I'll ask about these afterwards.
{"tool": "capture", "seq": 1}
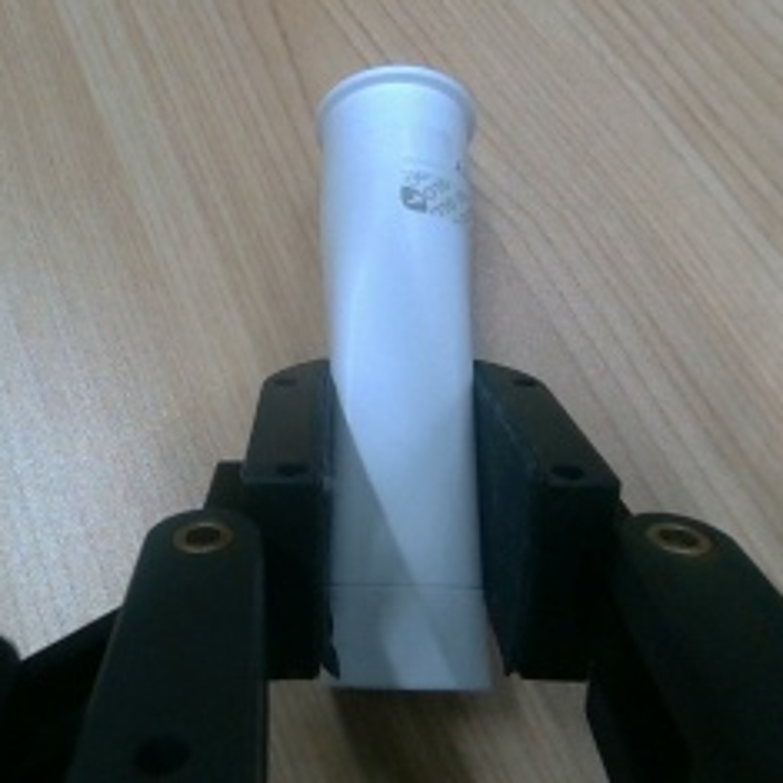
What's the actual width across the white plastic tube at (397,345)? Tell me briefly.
Around 1.8 cm across.
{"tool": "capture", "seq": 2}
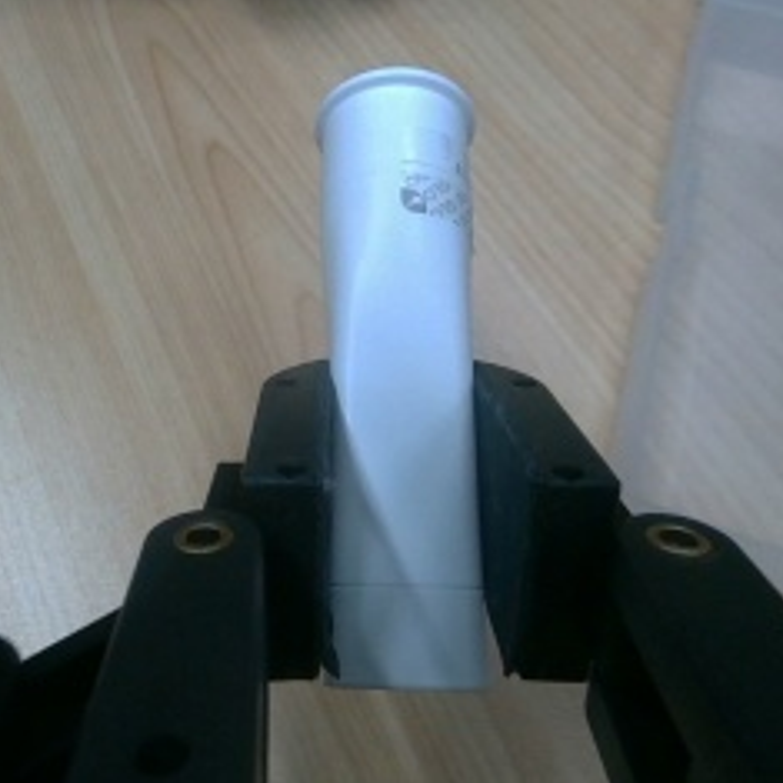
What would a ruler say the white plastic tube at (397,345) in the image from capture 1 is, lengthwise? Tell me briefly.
7.8 cm.
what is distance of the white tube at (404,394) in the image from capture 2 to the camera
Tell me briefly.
Looks like 9.7 cm.
